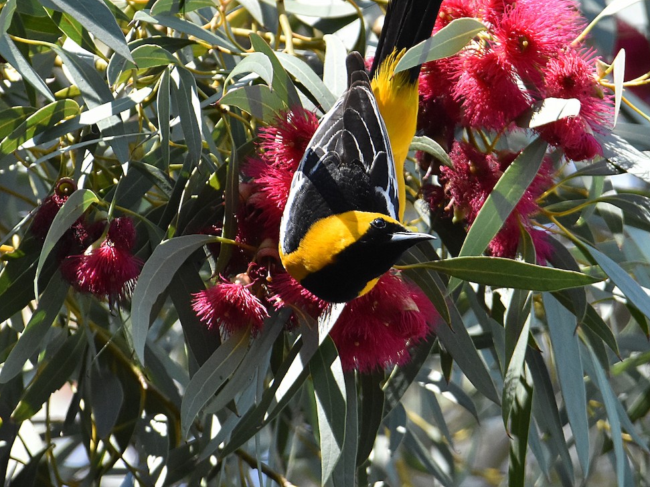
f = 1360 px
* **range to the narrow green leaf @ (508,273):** 21.3 inches
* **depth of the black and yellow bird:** 24.2 inches
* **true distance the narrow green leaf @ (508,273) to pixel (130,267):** 6.2 inches
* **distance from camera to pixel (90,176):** 24.6 inches
